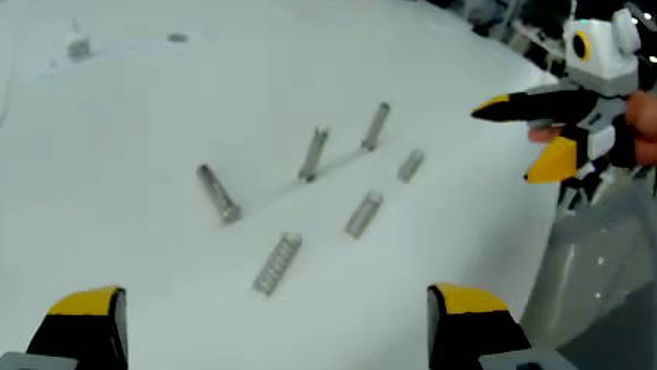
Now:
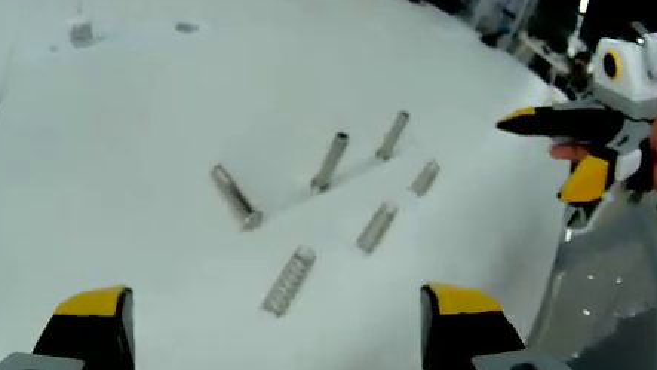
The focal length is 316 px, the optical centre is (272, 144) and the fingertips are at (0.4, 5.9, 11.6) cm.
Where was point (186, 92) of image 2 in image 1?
[177, 99]
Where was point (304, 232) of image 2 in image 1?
[291, 221]
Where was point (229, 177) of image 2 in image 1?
[213, 176]
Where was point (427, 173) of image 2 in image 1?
[412, 160]
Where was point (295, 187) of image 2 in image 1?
[281, 181]
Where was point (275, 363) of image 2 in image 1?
[265, 341]
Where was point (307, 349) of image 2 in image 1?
[297, 328]
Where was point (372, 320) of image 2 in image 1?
[361, 301]
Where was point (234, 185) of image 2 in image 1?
[218, 182]
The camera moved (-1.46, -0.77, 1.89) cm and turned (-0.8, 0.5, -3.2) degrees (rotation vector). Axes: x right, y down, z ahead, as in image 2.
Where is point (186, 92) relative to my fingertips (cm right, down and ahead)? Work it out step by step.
Match in image 1: (177, 99)
Lens distortion: small
Corrected for the turn = (177, 99) rotated by (0.8, -0.5, 3.2) degrees = (177, 89)
Parallax in x = 177 - 186 = -9 px, too small to triangulate
Estimated depth ≈ 33.6 cm
Right of the camera ≈ -9.5 cm
Down from the camera ≈ -5.6 cm
Offset = (right, down, depth) - fingertips = (-9.5, -5.6, 33.6) - (0.4, 5.9, 11.6) = (-9.9, -11.5, 22.0) cm
Would the fingertips close on that exact spot? no
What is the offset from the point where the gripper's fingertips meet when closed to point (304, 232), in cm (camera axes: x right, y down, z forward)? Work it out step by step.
Match in image 1: (291, 221)
Lens distortion: small
Corrected for the turn = (291, 221) rotated by (0.8, -0.5, 3.2) degrees = (284, 217)
Parallax in x = 284 - 304 = -20 px
Pixels from centre = 284 - 272 = 12 px
Depth = (focal length · move right - pixels from centre · move ahead) / parallax = (316 · (-1.46) - 12 · 1.89) / (-20) = (-461.36 - 22.68) / (-20) = -484.04 / (-20) = 24.2 cm
Right of the camera ≈ 2.6 cm
Down from the camera ≈ 7.0 cm
Offset = (right, down, depth) - fingertips = (2.6, 7.0, 24.2) - (0.4, 5.9, 11.6) = (2.2, 1.1, 12.6) cm
Would the fingertips close on that exact spot? no
